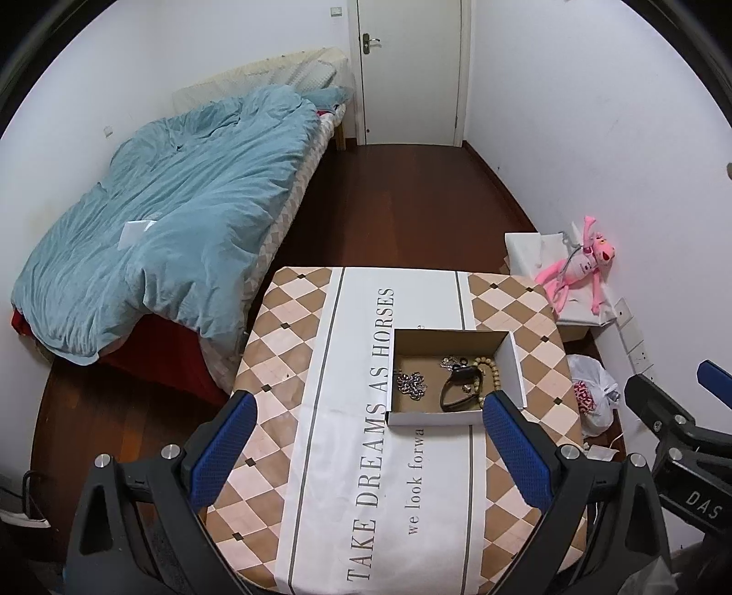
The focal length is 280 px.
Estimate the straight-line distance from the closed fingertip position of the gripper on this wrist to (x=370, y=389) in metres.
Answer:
0.286

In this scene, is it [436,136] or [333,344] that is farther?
[436,136]

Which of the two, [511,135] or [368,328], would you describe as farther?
[511,135]

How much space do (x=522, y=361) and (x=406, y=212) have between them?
1.209 m

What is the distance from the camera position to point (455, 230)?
135.6 cm

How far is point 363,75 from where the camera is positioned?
1624 millimetres

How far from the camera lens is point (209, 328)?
42.9 cm

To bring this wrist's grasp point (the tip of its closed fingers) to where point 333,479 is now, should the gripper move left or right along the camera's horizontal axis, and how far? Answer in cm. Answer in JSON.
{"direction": "left", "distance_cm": 4.6}

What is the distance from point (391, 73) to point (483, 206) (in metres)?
1.339

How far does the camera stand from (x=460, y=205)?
4.941 feet

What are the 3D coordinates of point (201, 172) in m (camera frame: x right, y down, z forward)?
(-0.547, -0.457, 0.722)

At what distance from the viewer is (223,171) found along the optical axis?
2.244 feet

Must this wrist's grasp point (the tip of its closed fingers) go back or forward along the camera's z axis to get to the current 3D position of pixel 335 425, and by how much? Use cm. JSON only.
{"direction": "forward", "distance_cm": 24.2}

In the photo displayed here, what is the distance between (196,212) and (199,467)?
1.801ft

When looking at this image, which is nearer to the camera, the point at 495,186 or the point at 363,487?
the point at 363,487

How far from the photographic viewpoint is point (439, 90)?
1703 mm

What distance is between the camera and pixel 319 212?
1.489 meters

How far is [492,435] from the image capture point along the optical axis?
0.097 m

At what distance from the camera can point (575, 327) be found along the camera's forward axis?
784 millimetres

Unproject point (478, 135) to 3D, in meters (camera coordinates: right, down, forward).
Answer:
(0.862, -1.372, 1.754)

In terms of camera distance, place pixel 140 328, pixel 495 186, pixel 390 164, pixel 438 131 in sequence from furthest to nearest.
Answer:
pixel 438 131 > pixel 390 164 > pixel 495 186 > pixel 140 328

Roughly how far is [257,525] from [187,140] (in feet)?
6.247

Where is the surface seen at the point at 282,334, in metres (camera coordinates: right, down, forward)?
(-0.148, 0.040, 0.470)

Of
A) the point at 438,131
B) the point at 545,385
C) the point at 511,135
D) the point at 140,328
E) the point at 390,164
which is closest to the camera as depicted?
the point at 545,385

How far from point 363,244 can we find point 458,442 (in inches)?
42.61

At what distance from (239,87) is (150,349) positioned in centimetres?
215.2

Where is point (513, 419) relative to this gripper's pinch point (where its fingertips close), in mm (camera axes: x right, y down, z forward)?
(52, 4, -45)
